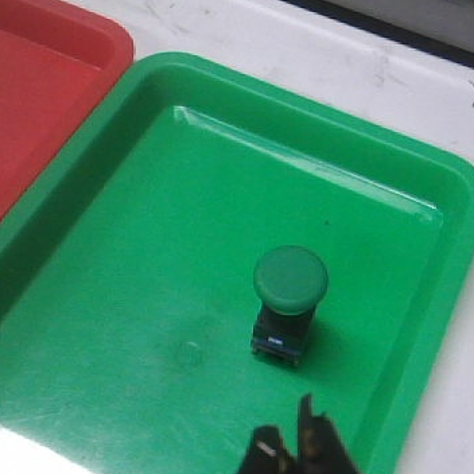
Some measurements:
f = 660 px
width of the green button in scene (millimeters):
37
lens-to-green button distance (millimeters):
331
